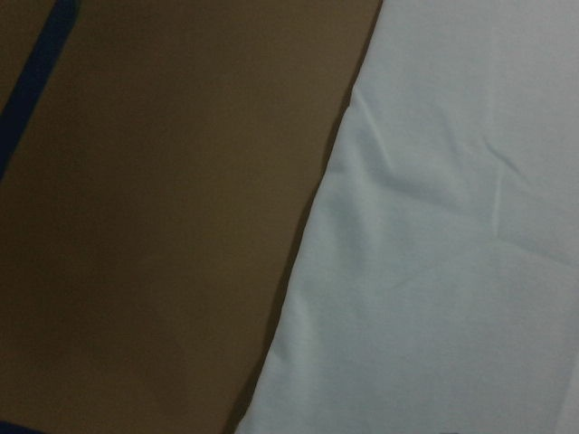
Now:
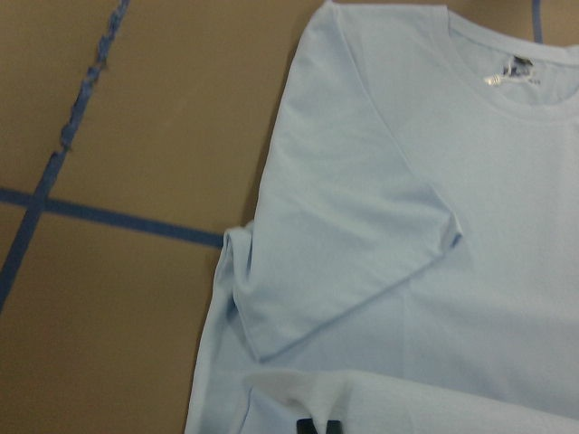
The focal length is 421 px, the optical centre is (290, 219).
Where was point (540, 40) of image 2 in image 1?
out of view
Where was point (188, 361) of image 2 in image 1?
out of view
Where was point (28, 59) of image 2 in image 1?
out of view
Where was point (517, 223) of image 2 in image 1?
out of view
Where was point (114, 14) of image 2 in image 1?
out of view
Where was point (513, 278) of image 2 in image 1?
out of view
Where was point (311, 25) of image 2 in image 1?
out of view
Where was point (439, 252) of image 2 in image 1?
out of view
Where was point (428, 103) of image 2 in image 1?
out of view
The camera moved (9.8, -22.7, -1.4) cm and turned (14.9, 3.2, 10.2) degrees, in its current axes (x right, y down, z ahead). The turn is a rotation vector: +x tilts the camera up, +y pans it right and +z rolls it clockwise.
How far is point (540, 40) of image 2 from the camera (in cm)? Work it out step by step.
Match in image 1: out of view, so can't triangulate
Depth by eye ≈ 43.5 cm
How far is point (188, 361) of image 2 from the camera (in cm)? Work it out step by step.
Match in image 1: out of view, so can't triangulate
Depth by eye ≈ 26.5 cm
